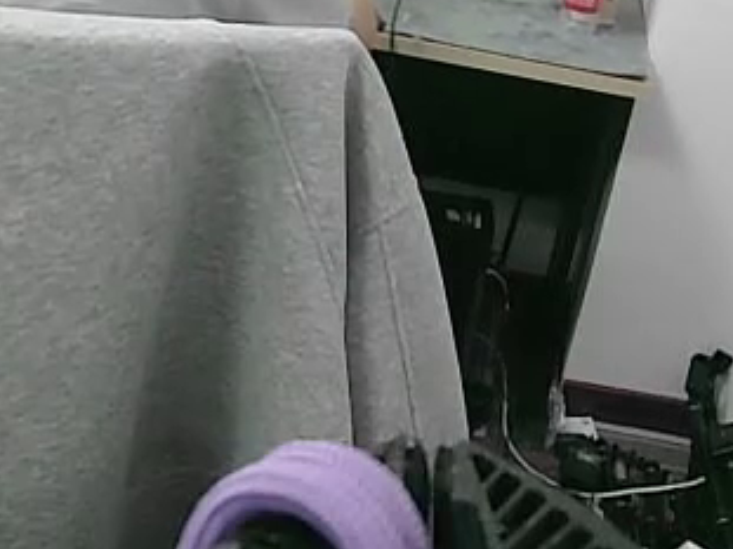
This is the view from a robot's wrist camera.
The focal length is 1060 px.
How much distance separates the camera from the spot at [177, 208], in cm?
67.0 cm

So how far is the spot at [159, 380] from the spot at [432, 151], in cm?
106.6 cm

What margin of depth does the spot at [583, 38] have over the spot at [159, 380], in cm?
86.5 cm

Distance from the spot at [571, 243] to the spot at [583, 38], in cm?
36.1 cm

